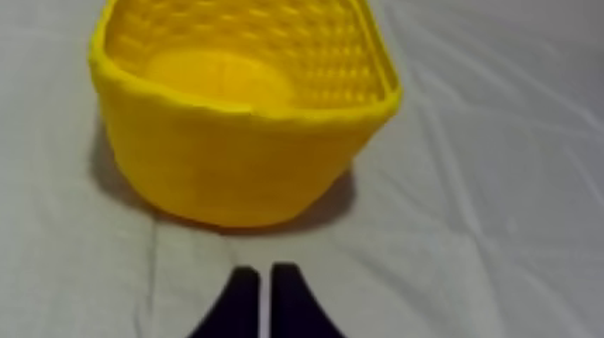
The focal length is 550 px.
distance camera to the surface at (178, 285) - 30cm
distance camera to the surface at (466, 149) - 47cm
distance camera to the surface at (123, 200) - 34cm
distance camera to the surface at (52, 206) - 32cm
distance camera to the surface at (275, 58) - 47cm
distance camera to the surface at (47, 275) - 28cm
